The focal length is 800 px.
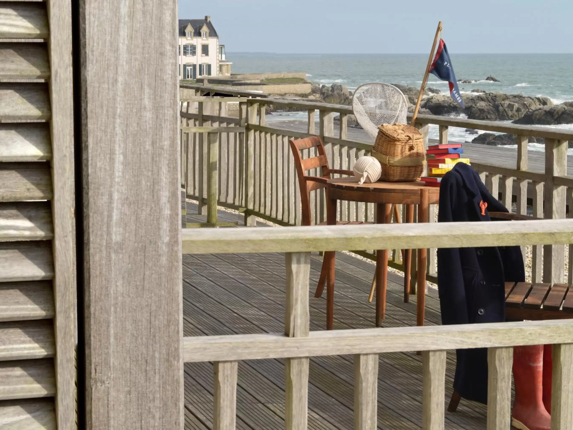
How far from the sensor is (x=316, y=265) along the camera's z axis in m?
5.77

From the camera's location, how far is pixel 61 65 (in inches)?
65.7

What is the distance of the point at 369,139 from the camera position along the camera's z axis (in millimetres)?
28340

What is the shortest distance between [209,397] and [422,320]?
4.03 ft

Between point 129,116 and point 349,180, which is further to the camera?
point 349,180

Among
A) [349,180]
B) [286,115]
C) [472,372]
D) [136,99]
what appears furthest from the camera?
[286,115]

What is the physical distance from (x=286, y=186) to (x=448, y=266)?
11.3 ft

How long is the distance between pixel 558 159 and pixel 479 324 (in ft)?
8.04

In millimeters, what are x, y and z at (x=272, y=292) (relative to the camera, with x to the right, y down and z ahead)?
(-87, 485, 5059)

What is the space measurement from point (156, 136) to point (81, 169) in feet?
0.57

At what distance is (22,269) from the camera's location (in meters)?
1.71

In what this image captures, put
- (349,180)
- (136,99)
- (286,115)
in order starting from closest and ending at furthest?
(136,99), (349,180), (286,115)

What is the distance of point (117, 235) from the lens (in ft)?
5.51

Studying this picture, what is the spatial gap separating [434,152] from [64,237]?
2761mm

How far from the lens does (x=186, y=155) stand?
7925mm

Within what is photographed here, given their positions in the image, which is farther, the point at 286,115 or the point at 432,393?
the point at 286,115

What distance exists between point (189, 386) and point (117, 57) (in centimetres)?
216

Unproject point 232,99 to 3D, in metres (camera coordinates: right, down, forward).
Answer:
(-0.48, -1.03, 7.16)

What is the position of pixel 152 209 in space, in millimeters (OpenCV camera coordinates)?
(-281, -11, 1695)

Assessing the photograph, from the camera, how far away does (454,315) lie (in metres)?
3.13

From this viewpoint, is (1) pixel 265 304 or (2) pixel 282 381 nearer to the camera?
(2) pixel 282 381

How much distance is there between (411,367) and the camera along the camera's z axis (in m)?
3.81

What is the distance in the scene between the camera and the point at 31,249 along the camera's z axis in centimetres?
174
